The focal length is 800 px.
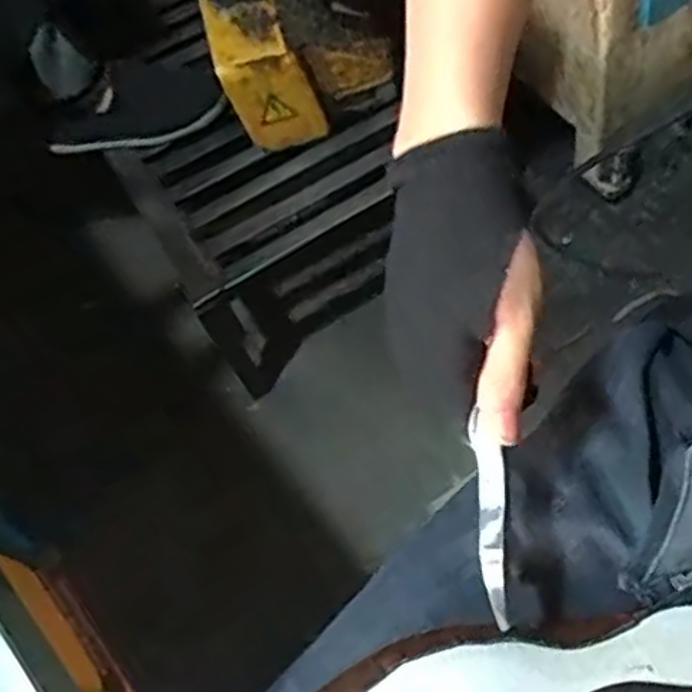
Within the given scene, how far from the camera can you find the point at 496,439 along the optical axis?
355mm

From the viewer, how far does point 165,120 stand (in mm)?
1281

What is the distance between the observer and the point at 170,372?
1.31 m

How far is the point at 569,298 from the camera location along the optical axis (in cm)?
128.0

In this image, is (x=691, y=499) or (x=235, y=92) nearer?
(x=691, y=499)

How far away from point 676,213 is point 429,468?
592 mm

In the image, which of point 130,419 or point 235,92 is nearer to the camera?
point 235,92

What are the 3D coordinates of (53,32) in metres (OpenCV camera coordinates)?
(-0.368, -0.404, 1.200)

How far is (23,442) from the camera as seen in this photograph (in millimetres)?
1221

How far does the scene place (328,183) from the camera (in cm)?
116.0

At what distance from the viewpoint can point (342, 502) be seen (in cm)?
121.3

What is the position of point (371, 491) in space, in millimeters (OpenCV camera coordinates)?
(42, 223, 1217)

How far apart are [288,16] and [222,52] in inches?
3.92

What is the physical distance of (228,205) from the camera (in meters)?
1.19

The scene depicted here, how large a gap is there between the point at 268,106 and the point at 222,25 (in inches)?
4.38

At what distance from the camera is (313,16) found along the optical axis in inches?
44.57

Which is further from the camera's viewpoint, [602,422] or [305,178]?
[305,178]

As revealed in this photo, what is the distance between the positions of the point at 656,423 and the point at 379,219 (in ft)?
3.25

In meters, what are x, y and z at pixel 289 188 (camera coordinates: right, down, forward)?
(-0.069, -0.213, 1.177)

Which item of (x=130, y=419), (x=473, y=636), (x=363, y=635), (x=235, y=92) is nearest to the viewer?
(x=473, y=636)

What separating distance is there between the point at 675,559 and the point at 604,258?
985 millimetres

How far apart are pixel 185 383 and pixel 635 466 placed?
0.97m

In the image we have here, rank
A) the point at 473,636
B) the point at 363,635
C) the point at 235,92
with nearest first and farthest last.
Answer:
the point at 473,636 → the point at 363,635 → the point at 235,92
